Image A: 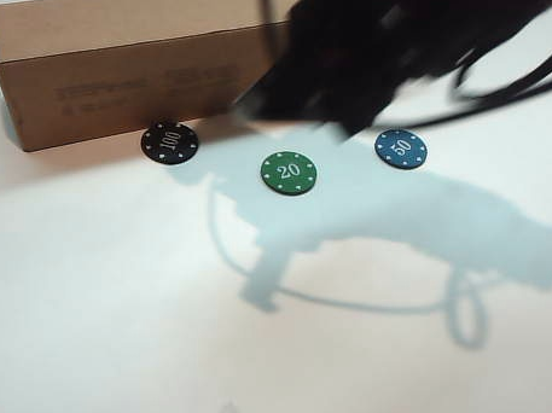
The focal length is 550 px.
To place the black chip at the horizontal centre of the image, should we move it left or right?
Right

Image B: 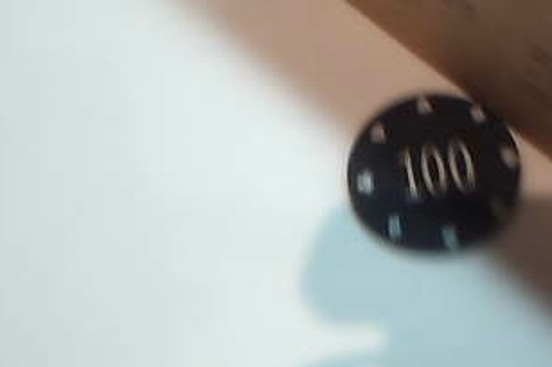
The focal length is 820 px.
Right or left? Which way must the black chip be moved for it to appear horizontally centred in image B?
Left

